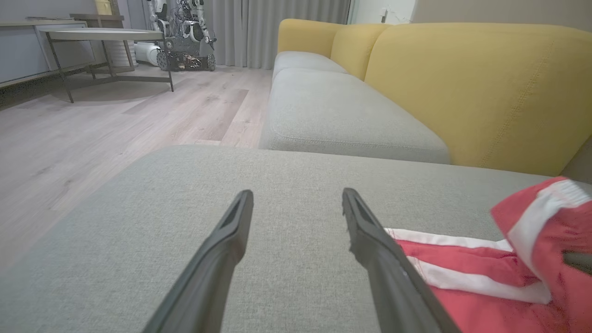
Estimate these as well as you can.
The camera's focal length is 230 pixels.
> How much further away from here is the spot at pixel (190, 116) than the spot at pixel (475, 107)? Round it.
Roughly 91 cm
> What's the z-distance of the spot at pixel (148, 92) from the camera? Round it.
Roughly 192 cm
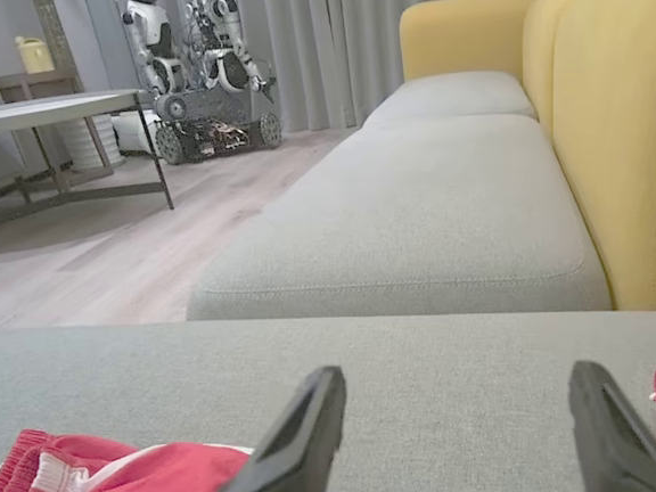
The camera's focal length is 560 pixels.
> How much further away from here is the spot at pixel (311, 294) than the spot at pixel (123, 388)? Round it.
Roughly 24 cm
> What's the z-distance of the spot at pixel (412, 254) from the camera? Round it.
Roughly 72 cm
